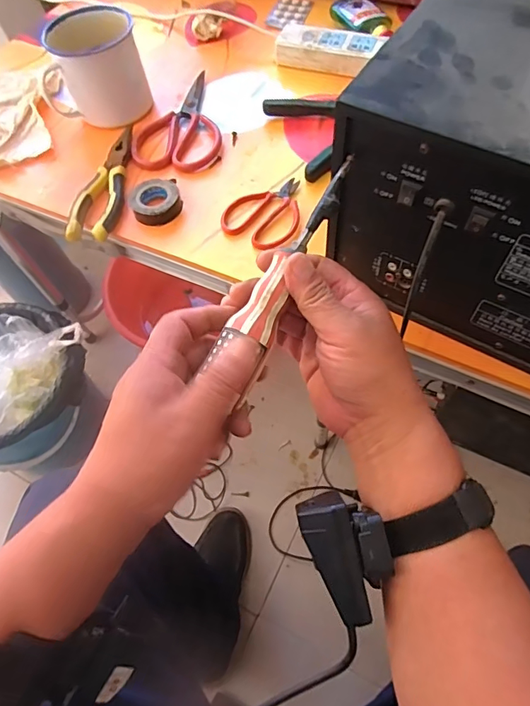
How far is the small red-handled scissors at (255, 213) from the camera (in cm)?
50.7
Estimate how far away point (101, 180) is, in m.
0.525
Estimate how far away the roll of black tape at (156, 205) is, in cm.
51.4
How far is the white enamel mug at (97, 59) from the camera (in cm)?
57.9
